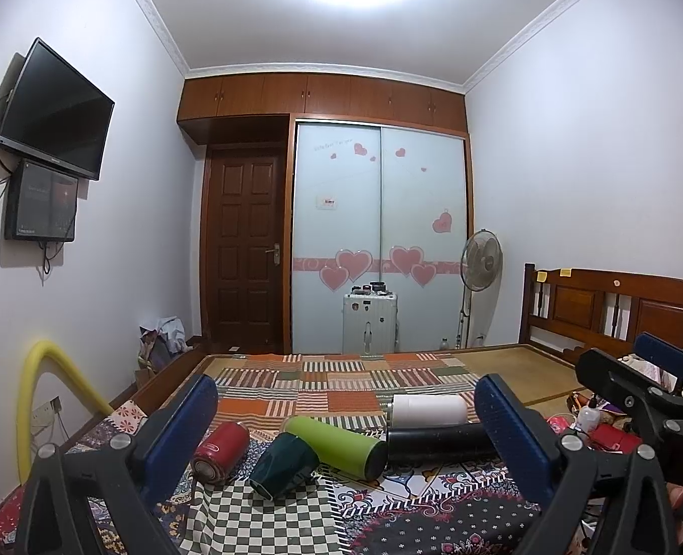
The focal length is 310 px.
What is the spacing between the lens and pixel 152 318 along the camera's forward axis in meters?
1.958

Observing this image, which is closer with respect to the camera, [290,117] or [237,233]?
[290,117]

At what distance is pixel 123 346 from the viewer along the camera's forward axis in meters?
1.506

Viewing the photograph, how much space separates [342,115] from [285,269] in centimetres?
133.2

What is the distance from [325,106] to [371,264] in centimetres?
136.7

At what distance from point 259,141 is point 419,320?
7.427 ft

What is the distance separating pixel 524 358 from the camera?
1.429m

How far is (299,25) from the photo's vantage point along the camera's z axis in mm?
1648

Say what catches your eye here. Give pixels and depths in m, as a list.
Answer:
- wardrobe (381, 244): 2.413 m
- red can (220, 449): 0.363 m
- dark green cup (283, 466): 0.335 m
- white tumbler (429, 410): 0.461 m
- bed (265, 537): 0.251 m
- fan (481, 260): 1.938 m

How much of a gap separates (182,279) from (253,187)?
1.111m

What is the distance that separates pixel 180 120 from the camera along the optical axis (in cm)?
213.2

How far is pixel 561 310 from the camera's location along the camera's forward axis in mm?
1382

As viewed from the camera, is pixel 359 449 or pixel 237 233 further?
pixel 237 233

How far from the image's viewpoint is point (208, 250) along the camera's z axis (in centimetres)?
285.1

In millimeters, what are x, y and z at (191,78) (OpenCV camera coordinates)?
(-1339, -1781, 2100)

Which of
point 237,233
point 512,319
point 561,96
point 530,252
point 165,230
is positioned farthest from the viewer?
point 237,233

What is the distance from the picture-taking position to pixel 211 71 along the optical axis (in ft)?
6.879

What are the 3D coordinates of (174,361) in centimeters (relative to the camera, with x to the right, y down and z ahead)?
(-64.8, 31.8, 104.1)
